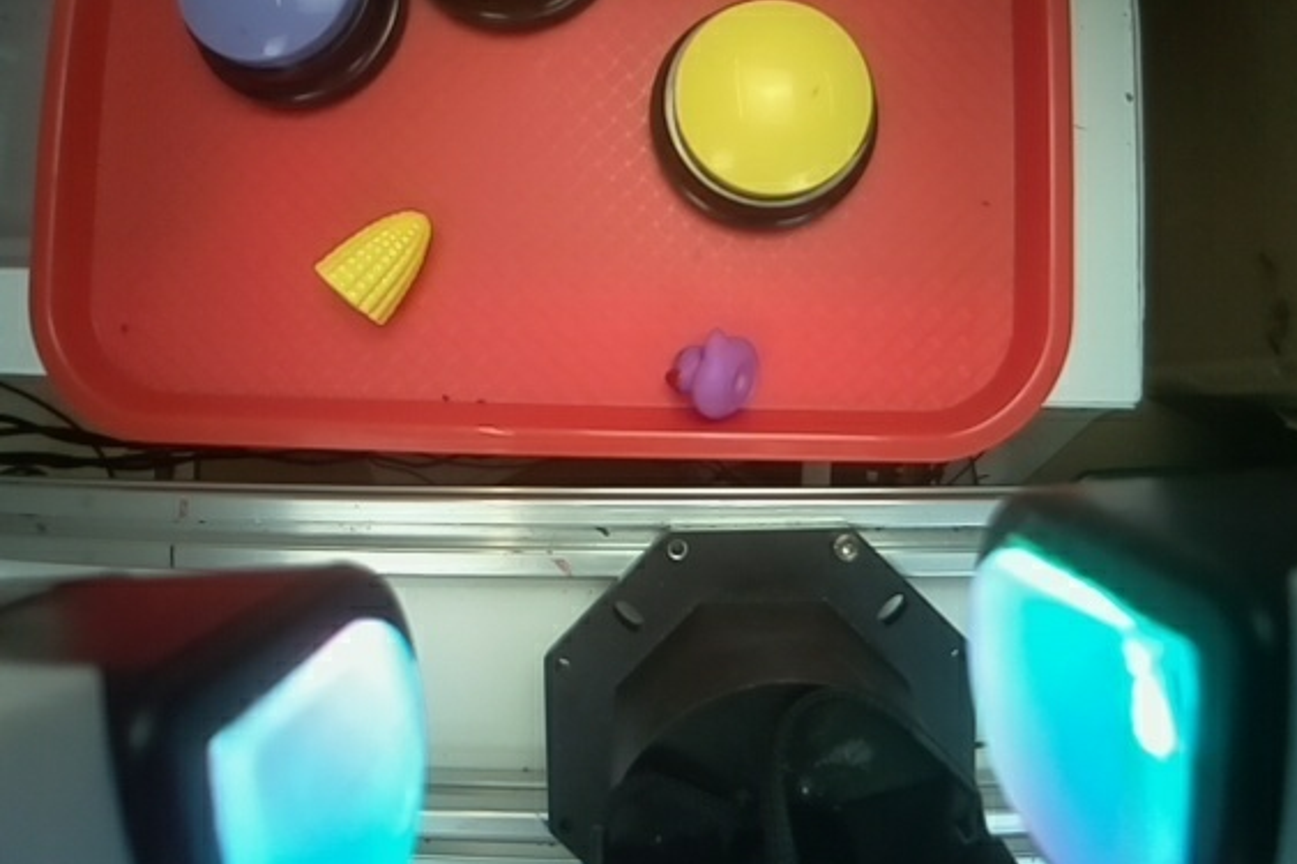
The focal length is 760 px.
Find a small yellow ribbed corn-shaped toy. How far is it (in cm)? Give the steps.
Position in the image: (376, 266)
Edge pixels: (343, 301), (427, 217)
Apparent size = √((427 − 343)² + (301 − 217)²) = 119 px
True size ≈ 4.3 cm
Distance = focal length × true size ÷ apparent size = 760 × 4.3 ÷ 119 = 27.5 cm
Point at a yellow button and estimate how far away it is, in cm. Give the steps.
Position in the image: (768, 97)
Edge pixels: (687, 43), (859, 155)
Apparent size = √((859 − 687)² + (155 − 43)²) = 205 px
True size ≈ 7.1 cm
Distance = focal length × true size ÷ apparent size = 760 × 7.1 ÷ 205 = 26.3 cm
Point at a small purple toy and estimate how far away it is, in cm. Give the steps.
Position in the image: (719, 374)
Edge pixels: (683, 396), (756, 356)
Apparent size = √((756 − 683)² + (396 − 356)²) = 83 px
True size ≈ 3.1 cm
Distance = focal length × true size ÷ apparent size = 760 × 3.1 ÷ 83 = 28.4 cm
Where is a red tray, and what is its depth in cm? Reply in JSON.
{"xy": [533, 362], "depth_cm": 29.1}
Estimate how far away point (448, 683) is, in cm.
28.3
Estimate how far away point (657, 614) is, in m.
0.258
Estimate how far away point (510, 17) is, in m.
0.285
